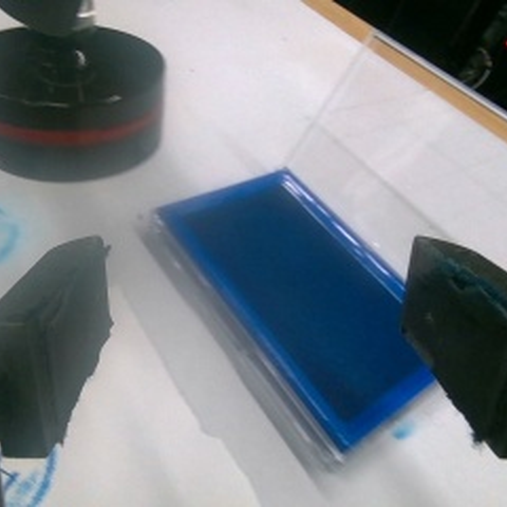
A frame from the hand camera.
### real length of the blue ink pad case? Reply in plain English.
Estimated 13.0 centimetres.

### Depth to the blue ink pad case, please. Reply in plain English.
The blue ink pad case sits about 20.4 centimetres away.

